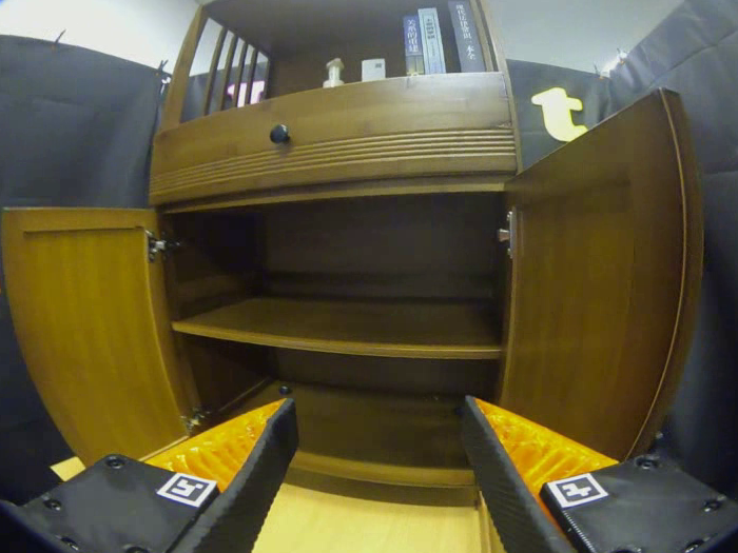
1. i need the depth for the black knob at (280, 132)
0.378 meters
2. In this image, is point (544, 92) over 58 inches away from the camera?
no
